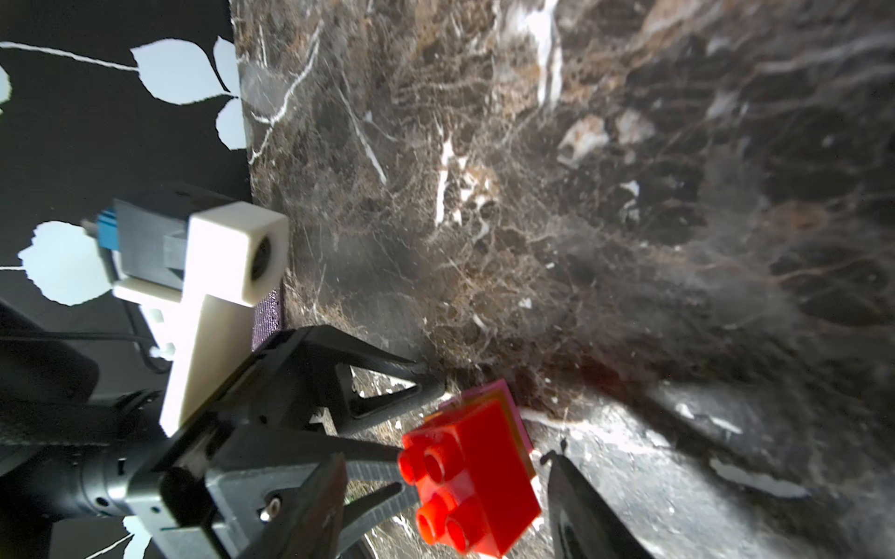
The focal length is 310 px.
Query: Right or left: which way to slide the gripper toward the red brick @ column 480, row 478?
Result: Right
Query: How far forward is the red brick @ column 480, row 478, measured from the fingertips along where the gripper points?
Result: 0.5 cm
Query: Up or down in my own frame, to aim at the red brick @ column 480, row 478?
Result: Down
